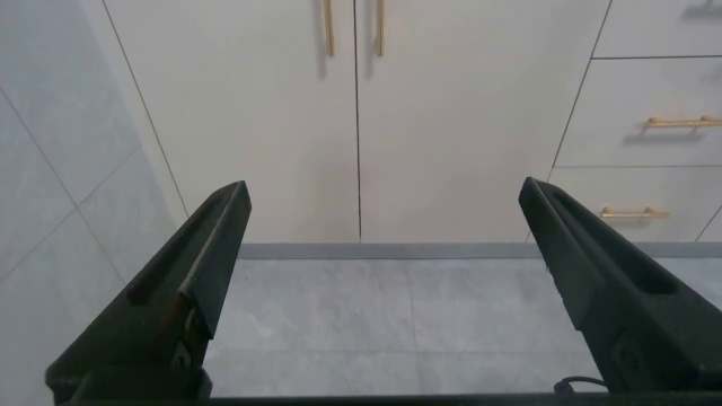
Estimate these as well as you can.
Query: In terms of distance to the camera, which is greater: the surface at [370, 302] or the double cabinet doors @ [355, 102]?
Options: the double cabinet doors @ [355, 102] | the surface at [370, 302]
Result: the surface at [370, 302]
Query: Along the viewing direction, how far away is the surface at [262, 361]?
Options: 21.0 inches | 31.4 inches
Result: 31.4 inches
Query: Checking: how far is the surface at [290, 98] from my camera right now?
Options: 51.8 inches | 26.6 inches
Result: 26.6 inches
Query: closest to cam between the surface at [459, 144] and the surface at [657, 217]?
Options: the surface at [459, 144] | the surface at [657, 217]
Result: the surface at [459, 144]
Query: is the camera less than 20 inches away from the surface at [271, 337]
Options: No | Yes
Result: No
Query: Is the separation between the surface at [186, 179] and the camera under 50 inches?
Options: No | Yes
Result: Yes
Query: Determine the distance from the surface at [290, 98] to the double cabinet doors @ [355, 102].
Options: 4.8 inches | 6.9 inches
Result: 4.8 inches
